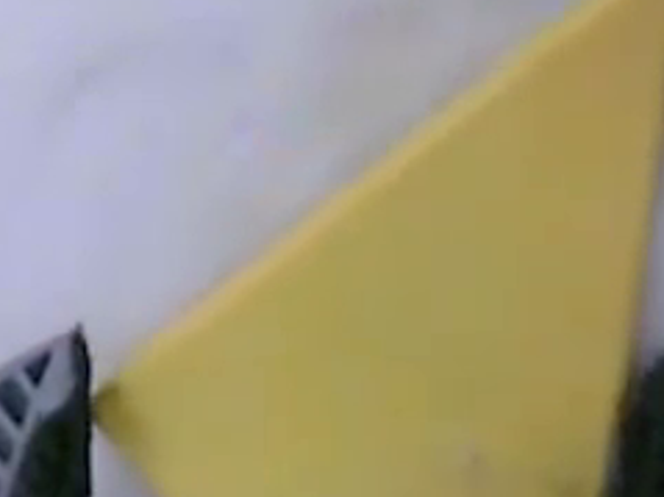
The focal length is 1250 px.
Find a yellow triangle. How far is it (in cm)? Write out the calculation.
Location: (376, 420)
Edges: (181, 320), (620, 387)
Apparent size = sqrt((620 - 181)**2 + (387 - 320)**2) = 444 px
Actual size ~ 3.8 cm
Distance from the camera = focal length * actual size / apparent size = 1250 * 3.8 / 444 = 10.7 cm
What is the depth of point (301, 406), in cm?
11.4
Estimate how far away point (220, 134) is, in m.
0.110
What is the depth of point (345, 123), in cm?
10.8
